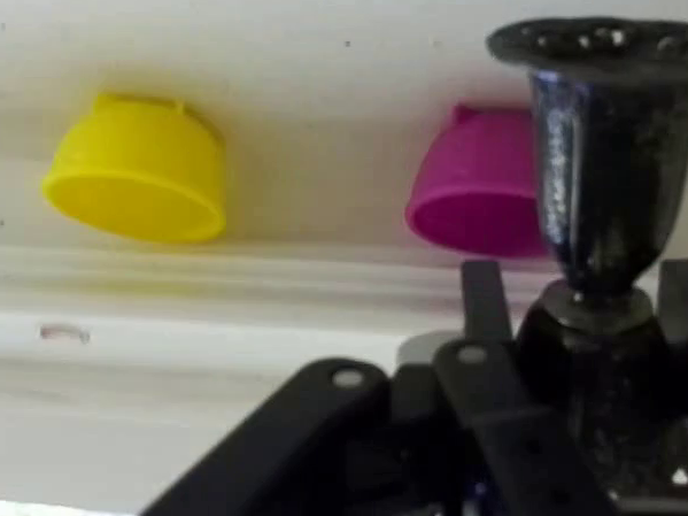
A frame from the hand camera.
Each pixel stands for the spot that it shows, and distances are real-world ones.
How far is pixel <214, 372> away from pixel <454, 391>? 24.7 cm.
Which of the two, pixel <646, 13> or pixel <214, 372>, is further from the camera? Pixel <214, 372>.
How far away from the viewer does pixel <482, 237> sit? 28.6 cm.
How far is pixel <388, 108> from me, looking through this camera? 27.7 cm.
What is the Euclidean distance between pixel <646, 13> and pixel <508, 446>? 15.3 cm.
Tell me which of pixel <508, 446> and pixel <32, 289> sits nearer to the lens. Pixel <508, 446>.
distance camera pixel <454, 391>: 11.8 cm.
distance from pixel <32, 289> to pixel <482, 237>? 15.7 cm.
